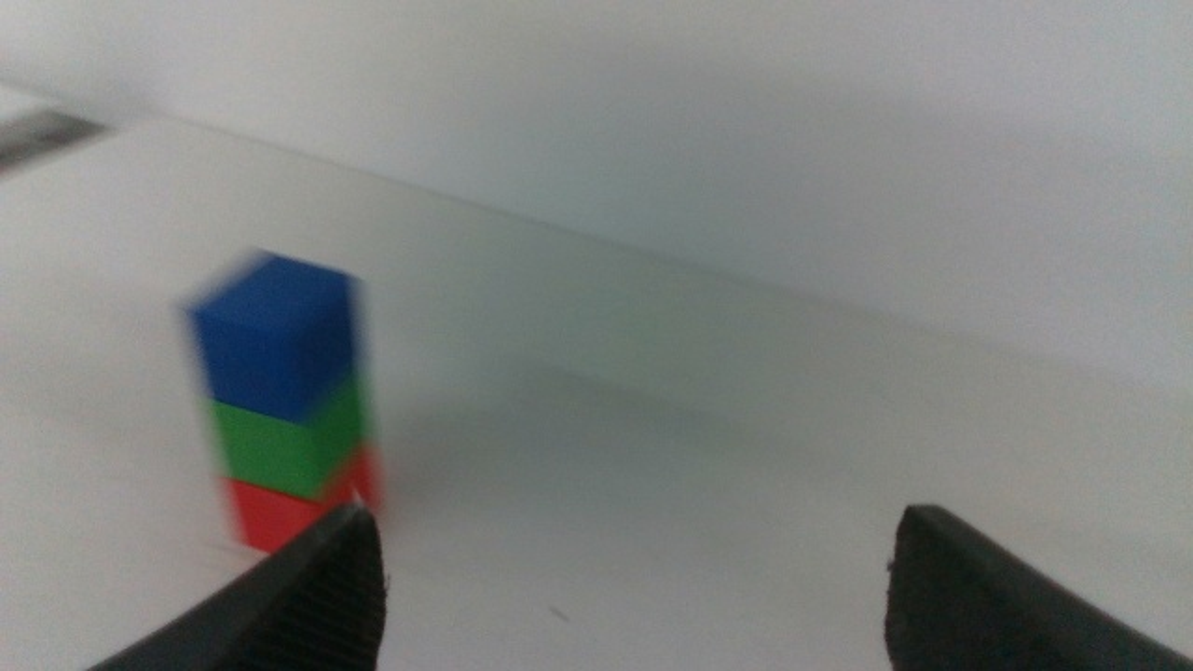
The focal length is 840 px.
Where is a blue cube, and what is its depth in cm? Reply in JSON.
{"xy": [271, 323], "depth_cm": 32.6}
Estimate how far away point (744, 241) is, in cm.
66.6
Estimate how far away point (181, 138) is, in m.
0.722
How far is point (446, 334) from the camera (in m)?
0.564
